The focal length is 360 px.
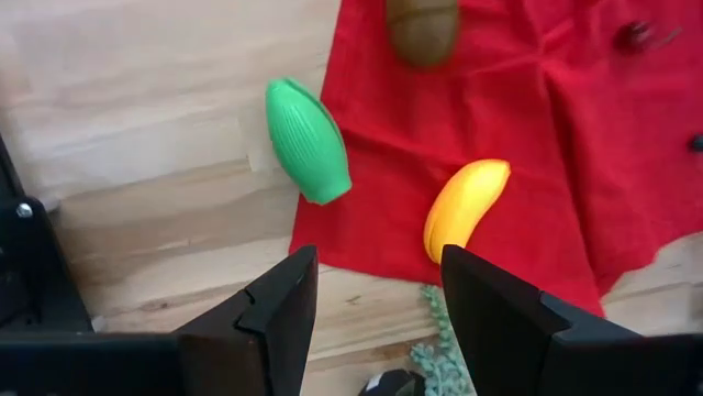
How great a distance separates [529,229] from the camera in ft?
0.990

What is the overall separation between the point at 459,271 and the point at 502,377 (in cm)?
2.6

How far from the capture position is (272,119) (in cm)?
23.8

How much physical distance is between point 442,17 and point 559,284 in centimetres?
24.3

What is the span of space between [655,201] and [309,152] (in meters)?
0.305

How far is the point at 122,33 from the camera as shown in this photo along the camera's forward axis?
253mm

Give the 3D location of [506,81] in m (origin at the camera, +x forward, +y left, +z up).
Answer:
(0.266, -0.115, 0.090)

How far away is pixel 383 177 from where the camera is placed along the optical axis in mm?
286

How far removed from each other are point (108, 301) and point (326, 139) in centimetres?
23.2

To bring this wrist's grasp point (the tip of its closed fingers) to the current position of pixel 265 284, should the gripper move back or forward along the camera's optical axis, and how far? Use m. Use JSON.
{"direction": "back", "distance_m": 0.033}

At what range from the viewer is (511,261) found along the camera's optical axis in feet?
1.007

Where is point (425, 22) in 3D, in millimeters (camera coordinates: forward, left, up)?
(223, -45, 112)

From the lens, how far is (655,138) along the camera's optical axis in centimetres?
29.7

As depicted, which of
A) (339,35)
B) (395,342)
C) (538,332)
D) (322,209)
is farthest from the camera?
(395,342)

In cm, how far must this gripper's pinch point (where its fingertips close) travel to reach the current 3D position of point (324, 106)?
18.9

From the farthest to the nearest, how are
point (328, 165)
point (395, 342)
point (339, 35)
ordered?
point (395, 342)
point (339, 35)
point (328, 165)

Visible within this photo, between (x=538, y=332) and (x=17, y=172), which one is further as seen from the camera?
(x=17, y=172)

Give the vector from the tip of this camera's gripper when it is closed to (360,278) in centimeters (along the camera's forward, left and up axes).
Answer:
(19.7, 0.4, -4.8)

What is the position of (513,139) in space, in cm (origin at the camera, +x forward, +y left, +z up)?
(28.1, -12.7, 4.9)

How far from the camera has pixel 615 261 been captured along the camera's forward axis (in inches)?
11.87

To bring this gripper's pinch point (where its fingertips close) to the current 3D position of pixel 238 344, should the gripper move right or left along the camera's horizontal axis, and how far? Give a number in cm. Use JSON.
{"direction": "left", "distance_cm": 2.6}

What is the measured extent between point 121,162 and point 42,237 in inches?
2.96

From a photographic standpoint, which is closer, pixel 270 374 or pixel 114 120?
pixel 270 374

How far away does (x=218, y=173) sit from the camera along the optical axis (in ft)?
0.916

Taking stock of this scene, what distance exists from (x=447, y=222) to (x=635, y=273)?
20.6 centimetres

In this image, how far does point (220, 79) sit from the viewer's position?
0.867 feet

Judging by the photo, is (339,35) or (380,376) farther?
(380,376)
